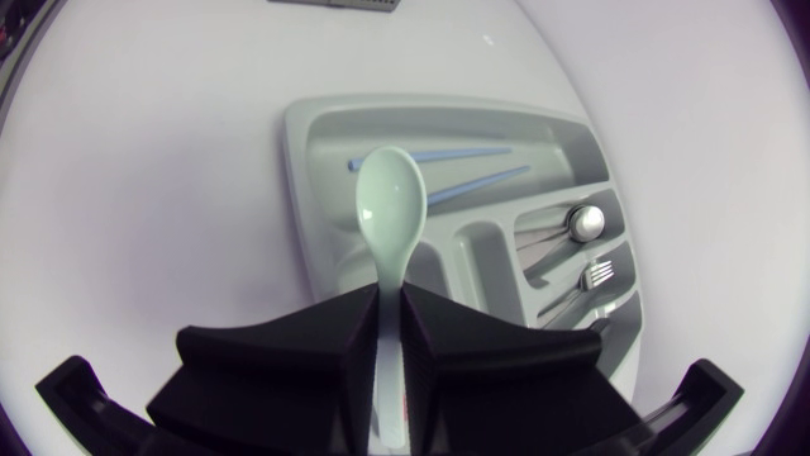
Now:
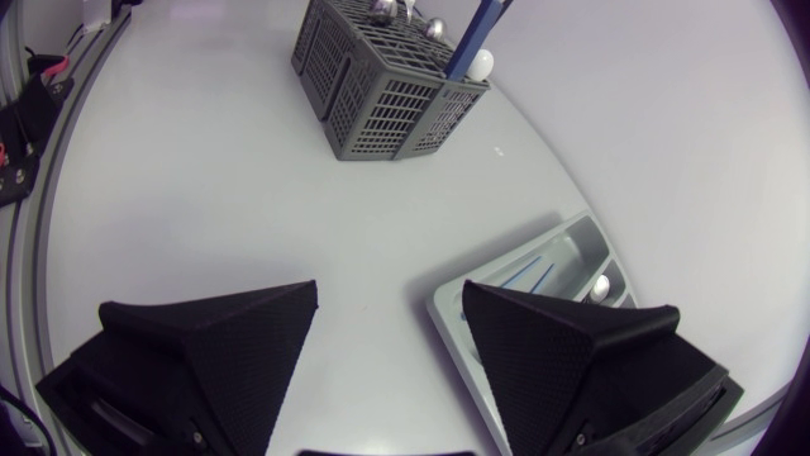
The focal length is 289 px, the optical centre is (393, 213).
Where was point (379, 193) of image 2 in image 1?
[297, 28]
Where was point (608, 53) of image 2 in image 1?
out of view
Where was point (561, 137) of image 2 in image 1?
[577, 60]
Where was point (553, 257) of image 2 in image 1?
[531, 159]
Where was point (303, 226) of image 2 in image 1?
[199, 48]
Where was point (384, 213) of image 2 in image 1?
[293, 45]
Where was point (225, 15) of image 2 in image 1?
out of view
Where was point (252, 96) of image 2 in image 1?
out of view
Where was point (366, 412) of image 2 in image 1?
[173, 242]
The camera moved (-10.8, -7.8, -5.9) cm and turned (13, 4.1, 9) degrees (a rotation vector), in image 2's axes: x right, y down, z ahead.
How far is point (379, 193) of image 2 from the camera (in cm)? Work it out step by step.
Same point in image 1: (297, 28)
Lens distortion: too large to triangulate
Estimated depth ≈ 29.2 cm
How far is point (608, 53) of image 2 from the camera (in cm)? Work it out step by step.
Same point in image 1: out of view, so can't triangulate
Estimated depth ≈ 45.2 cm
